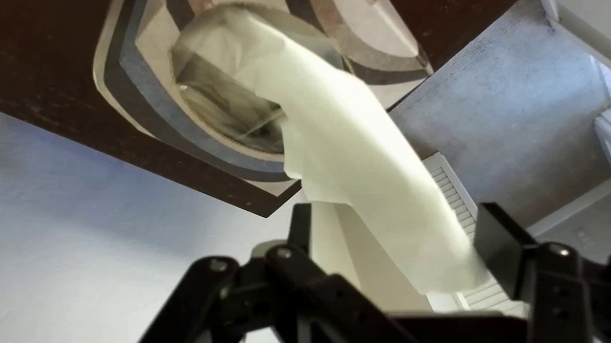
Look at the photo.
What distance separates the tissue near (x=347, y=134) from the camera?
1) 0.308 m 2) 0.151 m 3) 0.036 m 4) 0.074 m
2
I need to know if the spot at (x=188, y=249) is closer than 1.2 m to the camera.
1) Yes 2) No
1
